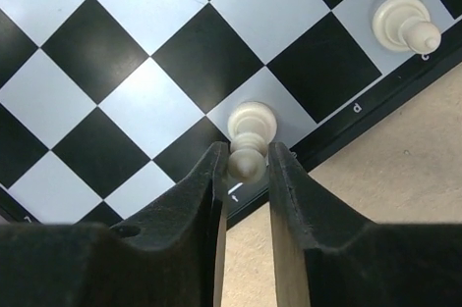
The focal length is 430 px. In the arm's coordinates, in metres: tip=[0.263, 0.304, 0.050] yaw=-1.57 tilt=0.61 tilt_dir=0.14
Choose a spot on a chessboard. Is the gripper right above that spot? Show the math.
Chessboard: pixel (75, 4)
Going straight down, the gripper lands at: (248, 150)
Gap right in the image ≈ -0.068 m
Gap up in the image ≈ 0.048 m
Image right, in the arm's axes = (cos(yaw), sin(yaw)) = (cos(-1.57), sin(-1.57)) = (0.001, -1.000)
Image up, in the arm's axes = (-sin(yaw), cos(yaw)) = (1.000, 0.001)
Move = gap right * image right + gap up * image up = -0.068 * (0.001, -1.000) + 0.048 * (1.000, 0.001) = (0.048, 0.068) m
New position = tip + move = (0.263, 0.304) + (0.048, 0.068) = (0.311, 0.372) m
Length of the move = sqrt(0.048^2 + 0.068^2) = 0.083 m
Lined up (within 0.02 m)? 0.083 >= 0.02, so no
